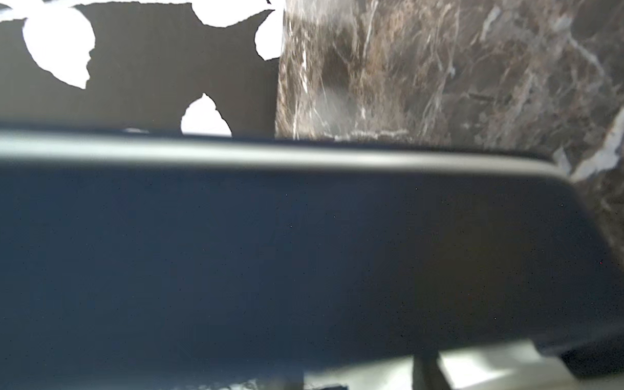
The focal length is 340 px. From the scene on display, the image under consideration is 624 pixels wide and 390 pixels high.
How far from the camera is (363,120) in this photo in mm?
279

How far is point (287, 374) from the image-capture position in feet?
0.149

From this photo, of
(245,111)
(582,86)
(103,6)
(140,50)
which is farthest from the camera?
(245,111)

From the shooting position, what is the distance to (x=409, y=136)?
0.730ft

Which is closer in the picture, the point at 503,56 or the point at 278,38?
the point at 503,56

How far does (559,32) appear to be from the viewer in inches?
4.61

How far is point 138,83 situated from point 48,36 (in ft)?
0.324

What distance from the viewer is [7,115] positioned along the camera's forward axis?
0.460 meters

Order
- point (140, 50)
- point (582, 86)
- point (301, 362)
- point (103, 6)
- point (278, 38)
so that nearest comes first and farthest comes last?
point (301, 362)
point (582, 86)
point (103, 6)
point (140, 50)
point (278, 38)

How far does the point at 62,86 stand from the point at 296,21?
0.987 feet

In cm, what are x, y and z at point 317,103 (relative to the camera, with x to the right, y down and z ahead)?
(0.8, -9.4, 36.9)

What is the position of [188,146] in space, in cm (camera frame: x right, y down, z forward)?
(-1.8, -0.7, 5.3)

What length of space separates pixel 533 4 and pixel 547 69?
2.6cm

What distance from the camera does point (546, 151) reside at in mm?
132

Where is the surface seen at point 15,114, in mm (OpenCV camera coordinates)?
(-360, -95, 463)

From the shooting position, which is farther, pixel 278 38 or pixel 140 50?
pixel 278 38

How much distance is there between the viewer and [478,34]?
0.502 ft

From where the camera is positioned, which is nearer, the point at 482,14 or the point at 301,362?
the point at 301,362

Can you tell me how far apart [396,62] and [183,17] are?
32.7 cm

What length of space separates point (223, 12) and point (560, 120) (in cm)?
42.7

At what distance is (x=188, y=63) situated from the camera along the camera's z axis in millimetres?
480

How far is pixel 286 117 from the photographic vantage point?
1.613 feet

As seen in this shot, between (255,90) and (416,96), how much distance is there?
0.383 metres
